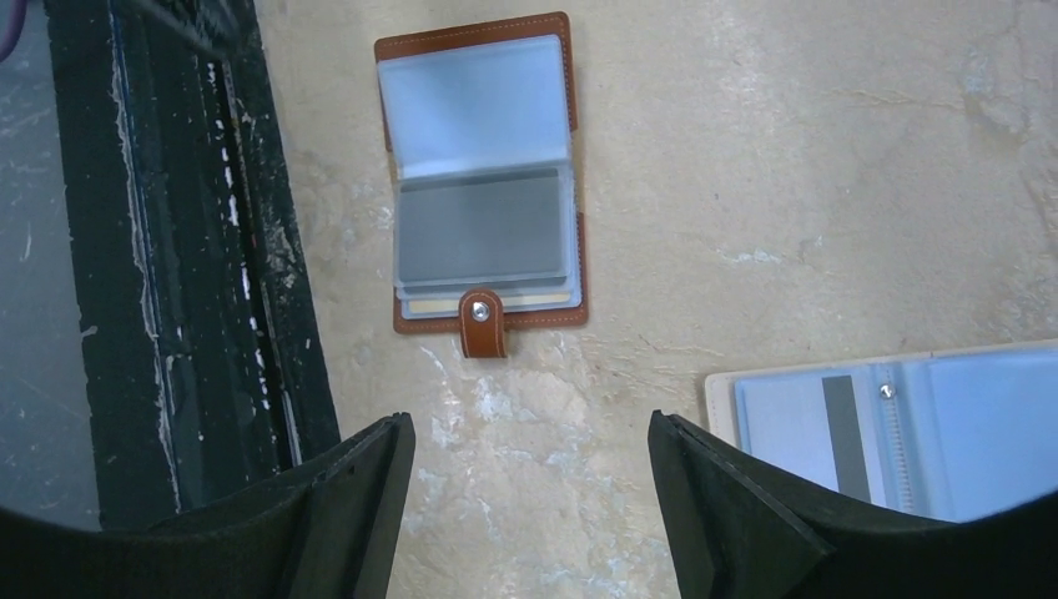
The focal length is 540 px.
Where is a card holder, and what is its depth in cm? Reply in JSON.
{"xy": [475, 80], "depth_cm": 27.2}
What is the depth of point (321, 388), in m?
0.30
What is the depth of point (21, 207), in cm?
34.0
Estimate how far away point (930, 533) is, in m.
0.04
